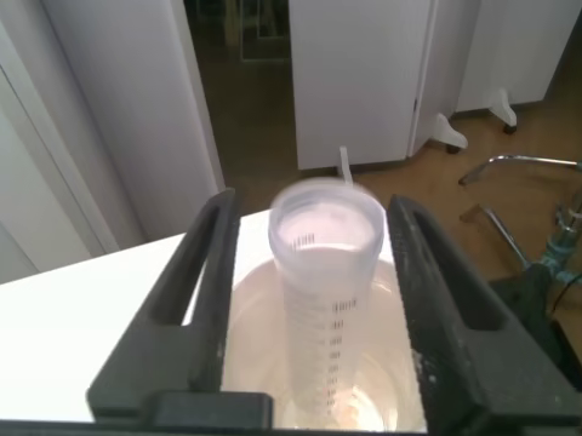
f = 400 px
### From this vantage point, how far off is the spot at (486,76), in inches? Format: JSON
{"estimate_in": 60.3}

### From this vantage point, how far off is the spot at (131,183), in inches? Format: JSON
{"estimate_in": 41.2}

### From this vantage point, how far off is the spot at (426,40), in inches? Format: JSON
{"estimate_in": 44.7}

